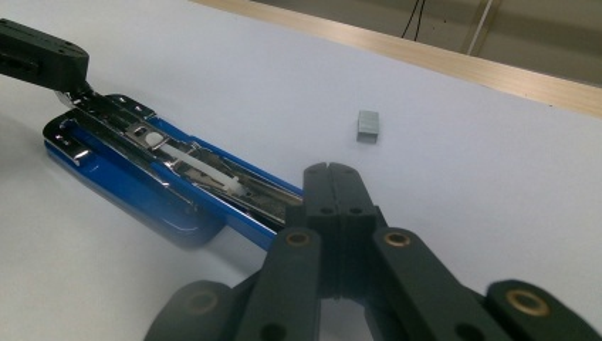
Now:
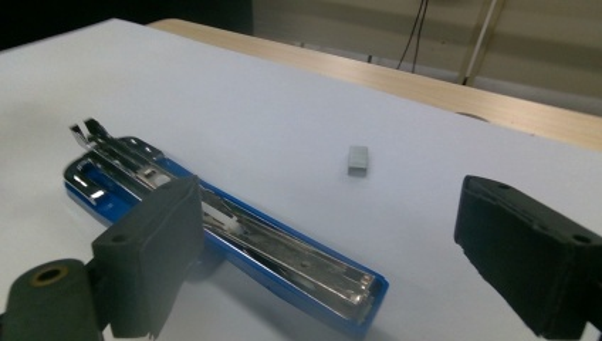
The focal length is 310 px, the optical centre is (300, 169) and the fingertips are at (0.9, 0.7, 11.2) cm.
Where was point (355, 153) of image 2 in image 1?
[364, 118]
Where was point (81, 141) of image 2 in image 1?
[63, 98]
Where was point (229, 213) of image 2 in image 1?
[229, 173]
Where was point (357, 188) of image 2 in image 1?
[367, 154]
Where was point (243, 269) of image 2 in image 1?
[244, 232]
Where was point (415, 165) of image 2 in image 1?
[428, 133]
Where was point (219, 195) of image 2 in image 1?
[218, 154]
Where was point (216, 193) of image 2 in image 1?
[215, 152]
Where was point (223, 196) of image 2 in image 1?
[222, 155]
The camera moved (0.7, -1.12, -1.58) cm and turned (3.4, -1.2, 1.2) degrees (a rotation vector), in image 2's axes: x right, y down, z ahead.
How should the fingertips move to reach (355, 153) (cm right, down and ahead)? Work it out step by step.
Same point in image 1: (364, 118)
Lens distortion: small
Corrected for the turn = (364, 118) rotated by (-3.4, 1.2, -1.2) degrees = (369, 135)
Shift in y = 135 - 153 = -18 px
Pixels from centre = 135 - 169 = -34 px
Depth = (focal length * move down - pixels from centre * move ahead) / shift = (310 * (-1.12) - (-34) * (-1.58)) / (-18) = (-347.2 - 53.72) / (-18) = -400.92 / (-18) = 22.3 cm
Right of the camera = (x - centre x) * depth / focal length = (355 - 300) * 22.3 / 310 = 4.0 cm
Down from the camera = (y - centre y) * depth / focal length = (153 - 169) * 22.3 / 310 = -1.2 cm
From the fingertips = (right, down, depth) - fingertips = (4.0, -1.2, 22.3) - (0.9, 0.7, 11.2) = (3.1, -1.9, 11.1) cm
Between the fingers? no
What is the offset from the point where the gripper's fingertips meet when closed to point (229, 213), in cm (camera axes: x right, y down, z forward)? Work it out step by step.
Same point in image 1: (229, 173)
Lens distortion: small
Corrected for the turn = (229, 173) rotated by (-3.4, 1.2, -1.2) degrees = (236, 193)
Shift in y = 193 - 213 = -20 px
Pixels from centre = 193 - 169 = 24 px
Depth = (focal length * move down - pixels from centre * move ahead) / shift = (310 * (-1.12) - 24 * (-1.58)) / (-20) = (-347.2 - (-37.92)) / (-20) = -309.28 / (-20) = 15.5 cm
Right of the camera = (x - centre x) * depth / focal length = (229 - 300) * 15.5 / 310 = -3.5 cm
Down from the camera = (y - centre y) * depth / focal length = (213 - 169) * 15.5 / 310 = 2.2 cm
From the fingertips = (right, down, depth) - fingertips = (-3.5, 2.2, 15.5) - (0.9, 0.7, 11.2) = (-4.4, 1.5, 4.3) cm
Between the fingers? no
